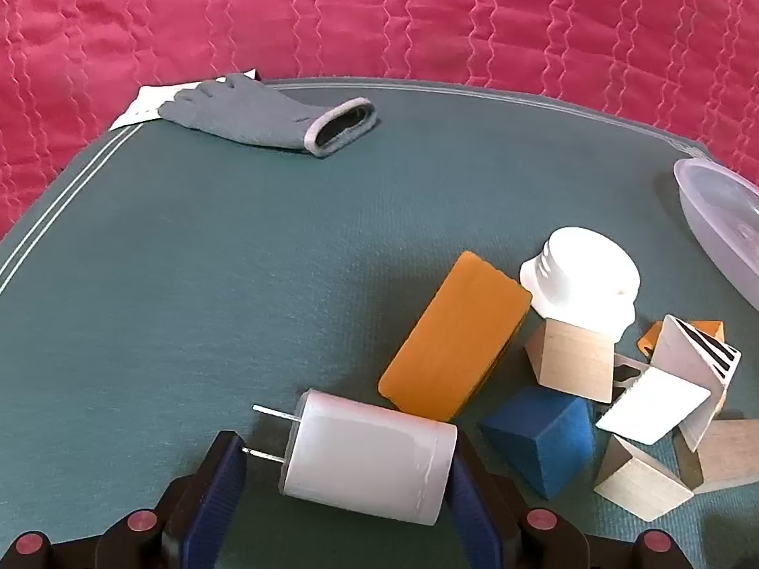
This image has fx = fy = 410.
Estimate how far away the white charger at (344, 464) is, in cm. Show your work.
Real size ~ 2.8 cm
Edges: (335, 506), (360, 402)
Size in the image = sqrt((360 - 335)**2 + (506 - 402)**2) = 107 px
Depth = focal length * real size / size in the image = 410 * 2.8 / 107 = 10.7 cm
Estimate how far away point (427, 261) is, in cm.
19.5
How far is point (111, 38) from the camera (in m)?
0.35
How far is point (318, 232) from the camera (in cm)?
21.0
